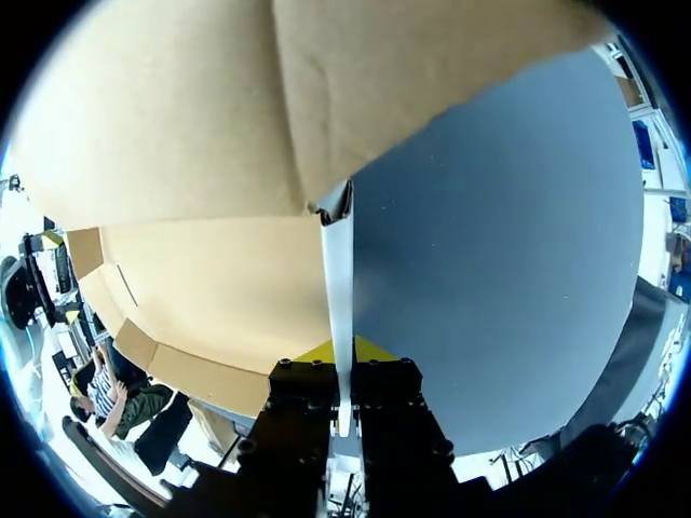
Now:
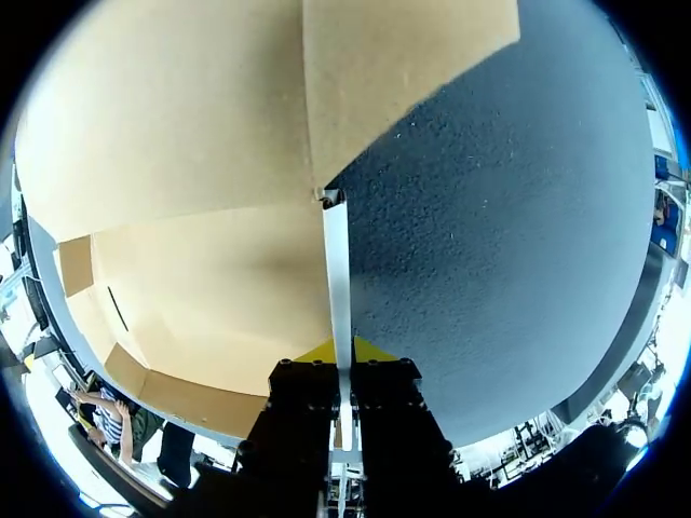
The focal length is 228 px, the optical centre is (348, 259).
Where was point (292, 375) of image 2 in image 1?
on the gripper
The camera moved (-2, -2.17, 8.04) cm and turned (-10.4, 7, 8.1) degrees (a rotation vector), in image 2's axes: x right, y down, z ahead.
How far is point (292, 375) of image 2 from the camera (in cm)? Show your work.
Match in image 1: it moves with the camera, so can't triangulate
Depth: about 7.2 cm
